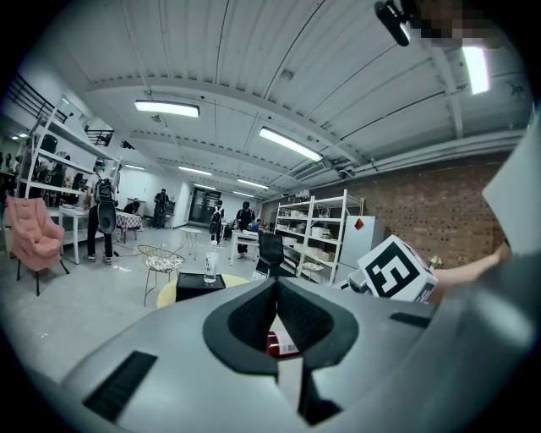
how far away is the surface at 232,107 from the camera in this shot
I'd say 5.7 ft.
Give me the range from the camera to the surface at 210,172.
The depth is 14.4 ft.
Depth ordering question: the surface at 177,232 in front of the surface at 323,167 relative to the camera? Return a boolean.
False
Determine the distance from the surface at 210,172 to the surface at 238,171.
Best guess: 3.6 ft.
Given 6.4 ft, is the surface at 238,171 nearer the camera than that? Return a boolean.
False
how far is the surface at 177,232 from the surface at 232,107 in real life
Around 16.0 ft.
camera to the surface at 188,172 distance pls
Estimated at 14.9 ft.
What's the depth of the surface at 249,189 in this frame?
I'd estimate 16.9 ft.
